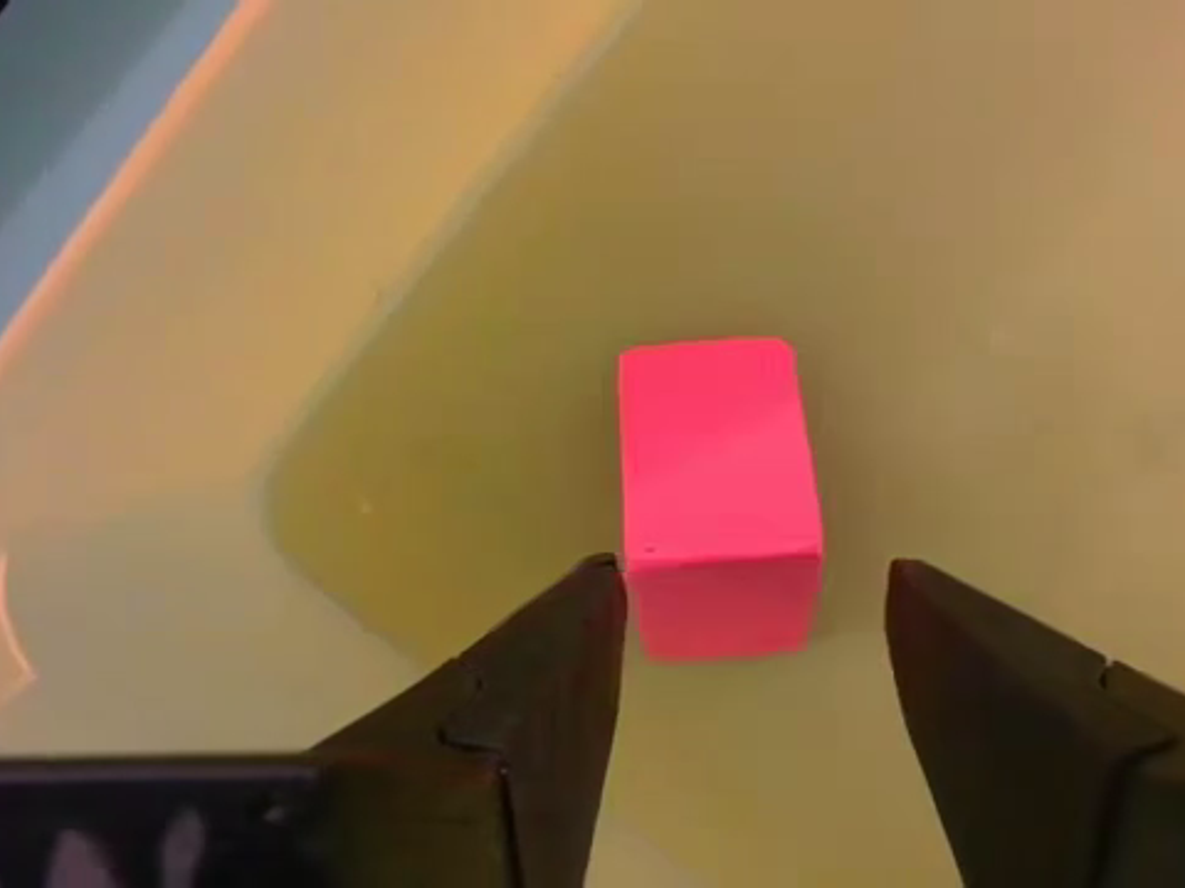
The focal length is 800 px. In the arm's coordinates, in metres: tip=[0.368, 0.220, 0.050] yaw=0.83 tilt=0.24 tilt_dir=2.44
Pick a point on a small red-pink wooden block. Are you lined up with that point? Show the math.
Small red-pink wooden block: pixel (719, 494)
Spot straight below the gripper: (757, 582)
Error right in the picture ≈ -0.004 m
Error up in the picture ≈ 0.012 m
Picture right, in the arm's axes = (cos(yaw), sin(yaw)) = (cos(0.83), sin(0.83)) = (0.675, 0.738)
Picture up, in the arm's axes = (-sin(yaw), cos(yaw)) = (-0.738, 0.675)
Move = error right · picture right + error up · picture up = -0.004 · (0.675, 0.738) + 0.012 · (-0.738, 0.675) = (-0.012, 0.005) m
Goal = tip + move = (0.368, 0.220) + (-0.012, 0.005) = (0.356, 0.225) m
Length of the move = √((-0.012)² + 0.005²) = 0.013 m
Lined up (within 0.02 m)? 0.013 < 0.02, so yes
